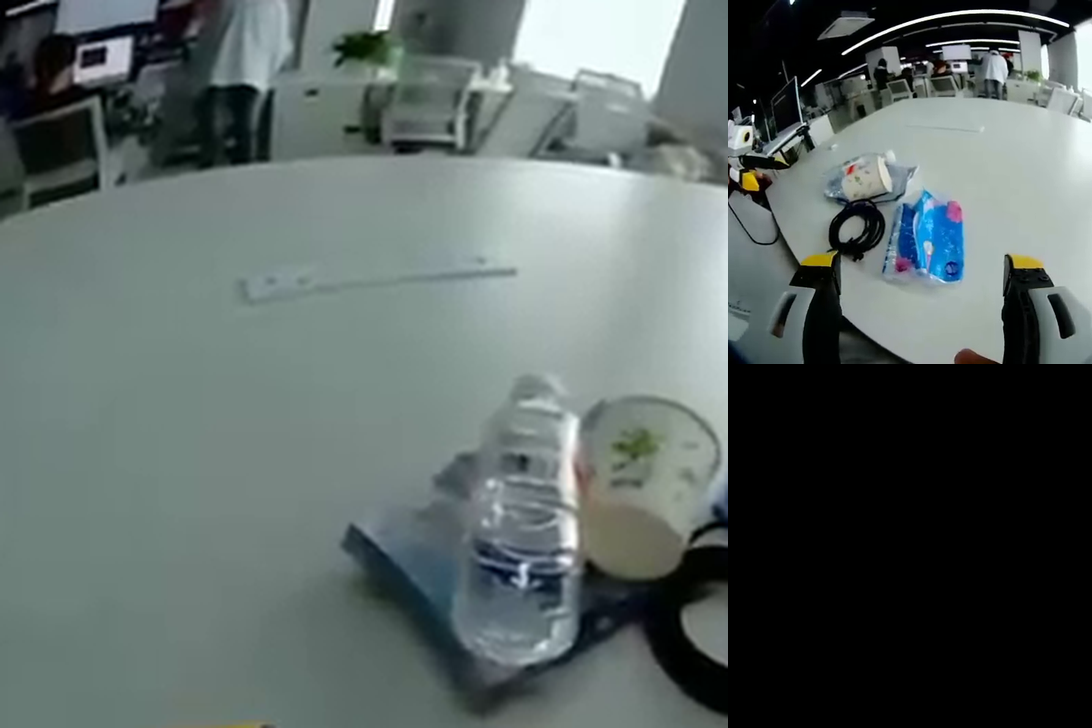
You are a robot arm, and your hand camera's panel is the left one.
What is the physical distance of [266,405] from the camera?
0.406 m

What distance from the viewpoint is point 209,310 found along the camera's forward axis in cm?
53.6

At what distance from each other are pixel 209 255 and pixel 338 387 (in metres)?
0.320

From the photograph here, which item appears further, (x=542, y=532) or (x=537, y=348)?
(x=537, y=348)

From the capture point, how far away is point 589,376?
1.443 ft

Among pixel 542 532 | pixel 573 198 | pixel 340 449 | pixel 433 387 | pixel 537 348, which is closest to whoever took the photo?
pixel 542 532

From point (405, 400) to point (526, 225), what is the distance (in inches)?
18.20

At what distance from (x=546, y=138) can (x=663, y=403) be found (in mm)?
1839

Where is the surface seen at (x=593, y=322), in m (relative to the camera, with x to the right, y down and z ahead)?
(0.216, -0.045, 0.528)

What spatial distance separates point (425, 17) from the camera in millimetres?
5202

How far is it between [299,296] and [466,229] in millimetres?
287

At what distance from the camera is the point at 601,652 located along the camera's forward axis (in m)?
0.231

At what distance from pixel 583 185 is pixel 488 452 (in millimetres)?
940

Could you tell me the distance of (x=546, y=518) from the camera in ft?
0.771

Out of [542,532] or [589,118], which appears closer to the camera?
[542,532]

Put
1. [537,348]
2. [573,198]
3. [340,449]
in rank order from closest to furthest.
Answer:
[340,449] → [537,348] → [573,198]

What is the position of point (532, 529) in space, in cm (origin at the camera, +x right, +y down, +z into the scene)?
(7.1, 7.1, 23.4)

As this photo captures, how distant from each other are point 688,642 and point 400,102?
3313mm

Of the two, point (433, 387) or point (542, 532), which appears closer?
point (542, 532)

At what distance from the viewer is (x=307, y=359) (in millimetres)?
457

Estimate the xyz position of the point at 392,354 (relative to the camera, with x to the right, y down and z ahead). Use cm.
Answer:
(2.3, -0.7, 46.3)

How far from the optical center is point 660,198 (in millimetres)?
1057

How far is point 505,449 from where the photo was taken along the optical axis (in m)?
0.264
